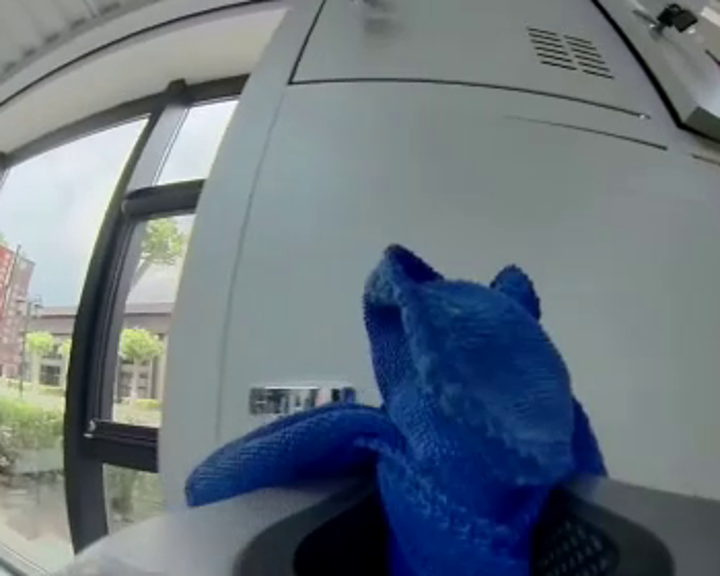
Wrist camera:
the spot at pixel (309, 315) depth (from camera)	0.13 metres
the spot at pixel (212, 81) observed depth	1.45 metres
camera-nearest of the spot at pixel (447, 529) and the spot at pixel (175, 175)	The spot at pixel (447, 529)
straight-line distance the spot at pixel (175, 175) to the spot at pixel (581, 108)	1.50 metres
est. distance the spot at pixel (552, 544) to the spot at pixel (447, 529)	0.03 metres
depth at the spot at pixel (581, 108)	0.16 metres
